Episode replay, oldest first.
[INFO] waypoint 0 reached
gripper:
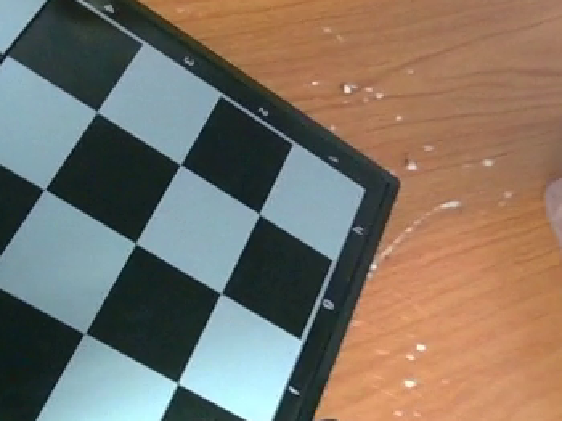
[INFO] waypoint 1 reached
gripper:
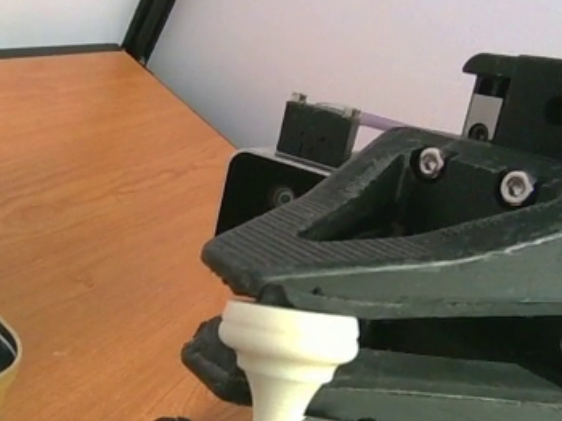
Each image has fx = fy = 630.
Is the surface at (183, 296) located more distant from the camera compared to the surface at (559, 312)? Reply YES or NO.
YES
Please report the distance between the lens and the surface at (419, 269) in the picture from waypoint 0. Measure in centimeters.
26.0
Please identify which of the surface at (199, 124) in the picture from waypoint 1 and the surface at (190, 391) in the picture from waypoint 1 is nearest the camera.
surface at (190, 391) in the picture from waypoint 1
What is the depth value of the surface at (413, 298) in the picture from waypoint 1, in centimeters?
9.6
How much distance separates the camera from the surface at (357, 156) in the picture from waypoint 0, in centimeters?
24.2
